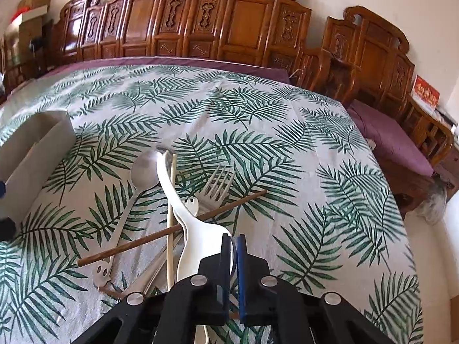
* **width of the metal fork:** 3 centimetres.
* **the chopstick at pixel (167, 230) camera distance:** 17 centimetres.
